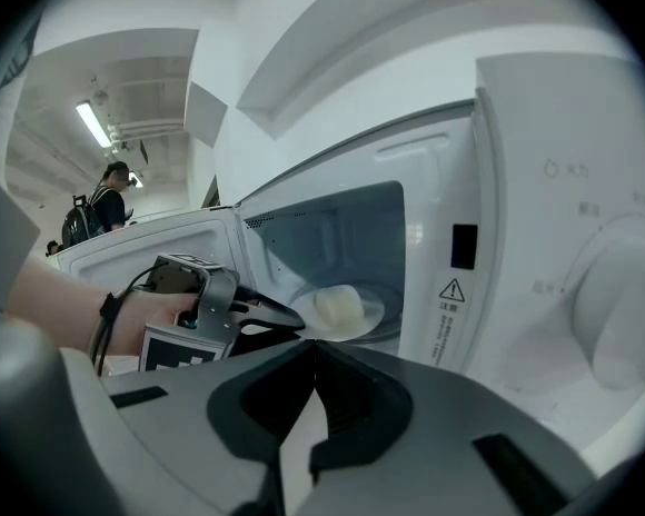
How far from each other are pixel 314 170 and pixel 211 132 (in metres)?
0.978

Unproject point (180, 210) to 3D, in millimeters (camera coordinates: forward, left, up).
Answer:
(4455, 4685, 1550)

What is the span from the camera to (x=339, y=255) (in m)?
0.466

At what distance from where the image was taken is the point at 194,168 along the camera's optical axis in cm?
212.3

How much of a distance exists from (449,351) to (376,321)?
5.91 inches

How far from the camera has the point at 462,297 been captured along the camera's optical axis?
7.1cm

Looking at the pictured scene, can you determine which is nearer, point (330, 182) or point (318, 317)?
point (330, 182)

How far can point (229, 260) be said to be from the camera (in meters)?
0.284

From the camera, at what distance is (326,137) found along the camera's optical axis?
0.438 m

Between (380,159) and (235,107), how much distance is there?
798mm

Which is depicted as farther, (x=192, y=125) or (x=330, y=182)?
(x=192, y=125)

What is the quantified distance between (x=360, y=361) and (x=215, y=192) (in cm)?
210.8

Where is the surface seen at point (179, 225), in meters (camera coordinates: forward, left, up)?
(0.224, 0.235, 0.053)

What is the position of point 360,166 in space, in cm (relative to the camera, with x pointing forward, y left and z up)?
(9.5, -2.4, 5.7)

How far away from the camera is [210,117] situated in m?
0.554

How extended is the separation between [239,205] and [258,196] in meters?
0.091

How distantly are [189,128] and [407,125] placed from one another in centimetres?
115.8

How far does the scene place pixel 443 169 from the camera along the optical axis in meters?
0.063

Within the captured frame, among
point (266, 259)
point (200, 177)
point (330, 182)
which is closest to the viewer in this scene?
point (330, 182)

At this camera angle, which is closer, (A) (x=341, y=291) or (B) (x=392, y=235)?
(A) (x=341, y=291)

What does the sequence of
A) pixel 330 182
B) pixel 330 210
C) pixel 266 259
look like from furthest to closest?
pixel 330 210
pixel 266 259
pixel 330 182

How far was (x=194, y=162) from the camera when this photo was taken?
2.010m

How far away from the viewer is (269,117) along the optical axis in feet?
1.949
